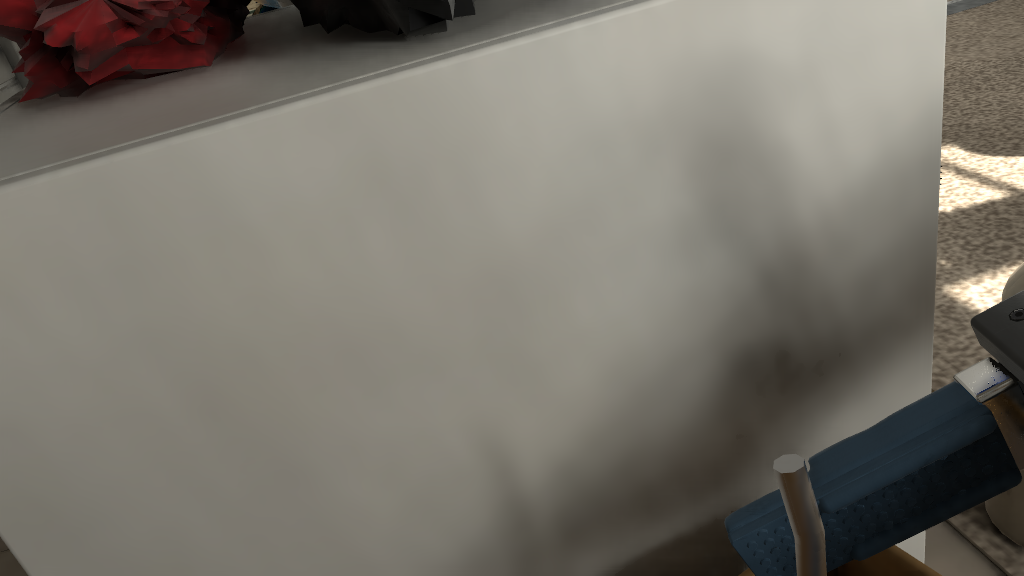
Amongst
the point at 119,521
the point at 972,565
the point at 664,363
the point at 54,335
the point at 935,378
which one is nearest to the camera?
the point at 54,335

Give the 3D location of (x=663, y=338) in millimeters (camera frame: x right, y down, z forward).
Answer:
(54, 18, 278)

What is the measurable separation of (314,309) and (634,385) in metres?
0.117

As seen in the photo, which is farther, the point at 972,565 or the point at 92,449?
the point at 972,565

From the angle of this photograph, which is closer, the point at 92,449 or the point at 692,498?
the point at 92,449

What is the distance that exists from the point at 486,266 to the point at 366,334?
1.69 inches

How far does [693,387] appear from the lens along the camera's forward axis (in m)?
0.291

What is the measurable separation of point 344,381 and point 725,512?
171 millimetres

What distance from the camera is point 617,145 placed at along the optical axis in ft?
0.796

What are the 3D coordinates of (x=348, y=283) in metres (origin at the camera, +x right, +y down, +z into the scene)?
(-0.049, -0.001, 0.236)

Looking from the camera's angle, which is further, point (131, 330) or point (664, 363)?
point (664, 363)

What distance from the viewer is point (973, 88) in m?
1.263

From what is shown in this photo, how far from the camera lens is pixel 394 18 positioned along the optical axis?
0.265 m

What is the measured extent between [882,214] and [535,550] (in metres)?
0.179

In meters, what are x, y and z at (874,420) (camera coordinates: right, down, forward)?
(0.150, 0.055, 0.325)

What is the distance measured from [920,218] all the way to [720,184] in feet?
0.285

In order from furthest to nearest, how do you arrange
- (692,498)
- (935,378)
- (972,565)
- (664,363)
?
(935,378) → (972,565) → (692,498) → (664,363)

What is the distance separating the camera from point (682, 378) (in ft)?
0.943

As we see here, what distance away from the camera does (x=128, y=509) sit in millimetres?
246

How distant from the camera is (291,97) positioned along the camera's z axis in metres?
0.221

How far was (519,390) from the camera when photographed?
0.269 metres

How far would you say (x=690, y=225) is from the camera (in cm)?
26.2

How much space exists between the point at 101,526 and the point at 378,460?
87mm
